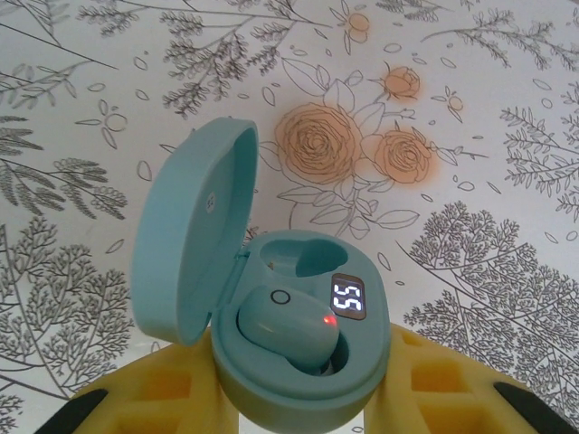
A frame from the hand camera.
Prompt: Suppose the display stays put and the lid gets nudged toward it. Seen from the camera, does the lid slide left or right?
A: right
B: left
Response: A

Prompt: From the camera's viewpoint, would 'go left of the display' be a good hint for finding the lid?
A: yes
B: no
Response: A

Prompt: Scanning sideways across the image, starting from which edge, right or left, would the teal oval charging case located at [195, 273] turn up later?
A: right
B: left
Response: A

